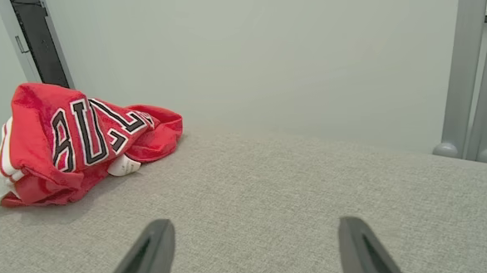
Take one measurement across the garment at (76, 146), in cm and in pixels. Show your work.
Actual size ≈ 10.0 cm
Edge pixels: (65, 203), (87, 97)
Apparent size = √((87 - 65)² + (203 - 97)²) = 108 px
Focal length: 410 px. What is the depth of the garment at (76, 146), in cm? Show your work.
Depth = focal length · actual size / apparent size = 410 · 10.0 / 108 = 38.0 cm
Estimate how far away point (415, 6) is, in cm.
59.9
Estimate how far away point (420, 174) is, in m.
0.357
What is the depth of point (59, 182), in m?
0.351
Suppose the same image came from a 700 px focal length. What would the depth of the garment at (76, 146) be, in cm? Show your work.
Depth = focal length · actual size / apparent size = 700 · 10.0 / 108 = 64.8 cm
